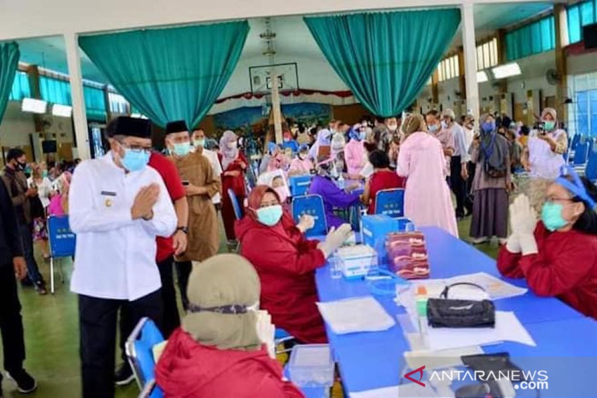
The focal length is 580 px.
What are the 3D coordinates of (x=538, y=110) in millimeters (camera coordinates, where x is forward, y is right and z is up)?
(14203, 5916, 2188)

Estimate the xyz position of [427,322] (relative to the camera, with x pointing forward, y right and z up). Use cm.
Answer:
(174, 39, -37)

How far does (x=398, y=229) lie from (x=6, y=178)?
161 inches

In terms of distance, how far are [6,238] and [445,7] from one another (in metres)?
5.90

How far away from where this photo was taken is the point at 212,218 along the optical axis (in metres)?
4.38

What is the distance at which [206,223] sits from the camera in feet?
14.2

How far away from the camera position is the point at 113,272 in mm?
2359

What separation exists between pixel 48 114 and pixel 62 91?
138 cm

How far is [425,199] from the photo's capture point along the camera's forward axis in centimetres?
467

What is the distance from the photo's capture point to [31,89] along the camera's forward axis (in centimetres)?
1426

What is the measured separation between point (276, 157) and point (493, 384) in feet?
19.9

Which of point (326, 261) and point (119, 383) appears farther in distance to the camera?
point (119, 383)

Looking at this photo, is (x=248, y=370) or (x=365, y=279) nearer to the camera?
(x=248, y=370)

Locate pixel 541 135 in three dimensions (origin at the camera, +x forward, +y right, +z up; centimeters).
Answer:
(658, 277, 72)

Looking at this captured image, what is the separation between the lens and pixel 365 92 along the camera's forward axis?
7531 mm

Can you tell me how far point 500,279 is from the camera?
230 cm

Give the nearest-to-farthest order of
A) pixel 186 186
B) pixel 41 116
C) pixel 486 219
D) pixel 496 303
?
pixel 496 303 < pixel 186 186 < pixel 486 219 < pixel 41 116

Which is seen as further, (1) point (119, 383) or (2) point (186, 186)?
(2) point (186, 186)

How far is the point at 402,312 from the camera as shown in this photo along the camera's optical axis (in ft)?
6.69

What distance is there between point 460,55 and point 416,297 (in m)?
16.7

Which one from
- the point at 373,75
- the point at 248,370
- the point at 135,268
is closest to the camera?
the point at 248,370

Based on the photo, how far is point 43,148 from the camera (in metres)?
14.1

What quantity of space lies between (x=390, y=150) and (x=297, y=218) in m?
2.12
